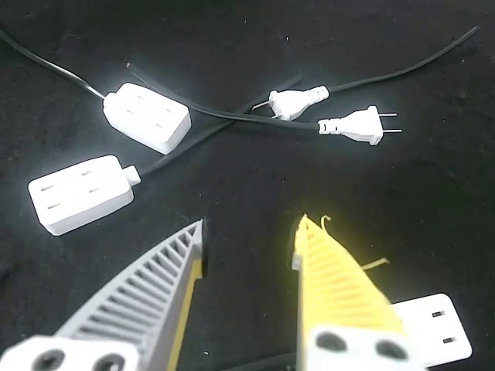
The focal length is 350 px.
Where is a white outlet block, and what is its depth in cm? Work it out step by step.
Pixel: (147, 115)
Opposite edges: (104, 96), (185, 135)
Span in the image = √((185 - 104)² + (135 - 96)²) = 90 px
Actual span ≈ 5.7 cm
Depth = focal length × actual span / span in the image = 350 × 5.7 / 90 = 22.2 cm
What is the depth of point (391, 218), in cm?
20.7
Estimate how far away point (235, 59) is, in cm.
26.1
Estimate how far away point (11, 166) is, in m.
0.219
